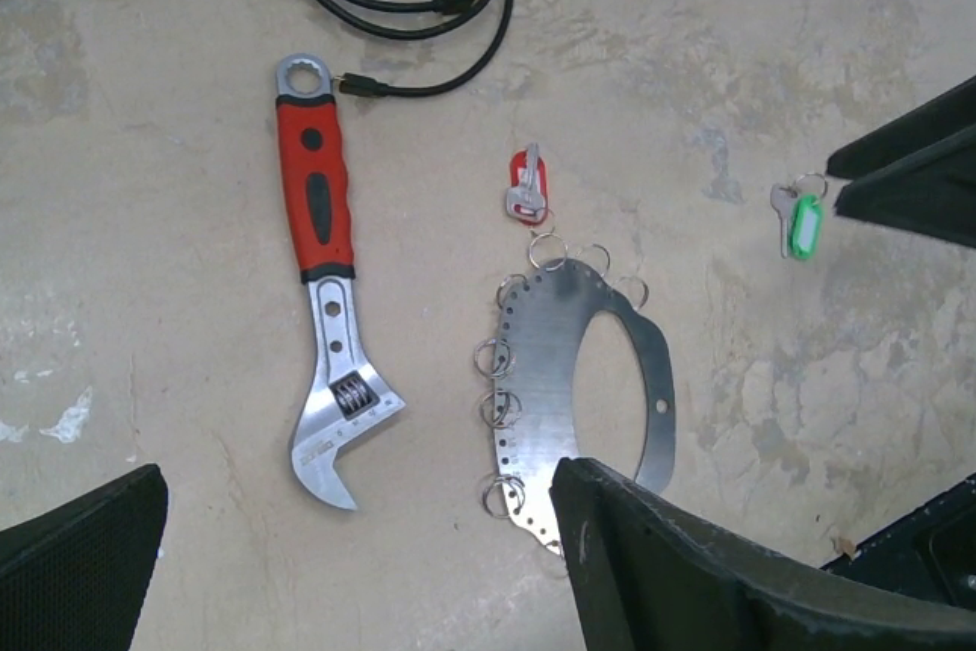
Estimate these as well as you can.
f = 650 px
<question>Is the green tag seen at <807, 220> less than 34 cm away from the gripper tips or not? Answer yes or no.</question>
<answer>no</answer>
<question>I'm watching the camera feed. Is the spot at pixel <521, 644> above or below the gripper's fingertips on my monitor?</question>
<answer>below</answer>
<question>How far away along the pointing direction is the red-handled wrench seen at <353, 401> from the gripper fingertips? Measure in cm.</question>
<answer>13.1 cm</answer>
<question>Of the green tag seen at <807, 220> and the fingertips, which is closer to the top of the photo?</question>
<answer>the green tag seen at <807, 220></answer>
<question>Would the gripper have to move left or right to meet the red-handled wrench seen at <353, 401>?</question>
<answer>left</answer>
